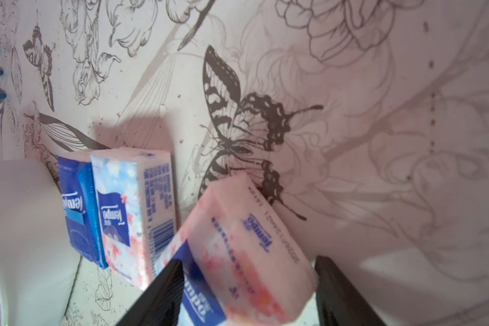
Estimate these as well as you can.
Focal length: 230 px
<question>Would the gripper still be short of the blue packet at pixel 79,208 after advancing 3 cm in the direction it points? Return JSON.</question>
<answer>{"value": true}</answer>
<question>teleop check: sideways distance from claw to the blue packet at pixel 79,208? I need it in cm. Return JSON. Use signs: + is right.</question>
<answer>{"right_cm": -12.3}</answer>
